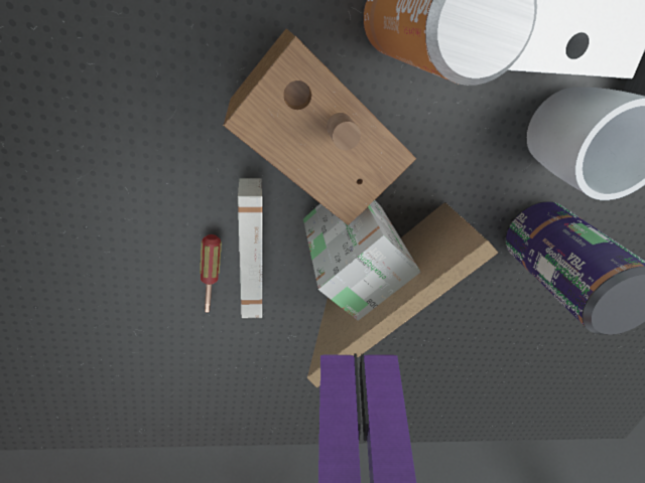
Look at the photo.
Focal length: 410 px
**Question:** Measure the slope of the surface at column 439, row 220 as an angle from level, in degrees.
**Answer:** 69 deg

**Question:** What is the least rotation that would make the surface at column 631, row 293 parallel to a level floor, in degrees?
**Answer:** 0 deg

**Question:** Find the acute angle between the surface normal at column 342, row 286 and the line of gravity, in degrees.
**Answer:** 0 deg

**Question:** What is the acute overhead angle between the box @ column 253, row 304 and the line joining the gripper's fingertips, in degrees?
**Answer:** 85 deg

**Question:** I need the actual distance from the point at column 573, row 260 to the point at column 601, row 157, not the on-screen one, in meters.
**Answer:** 0.10 m

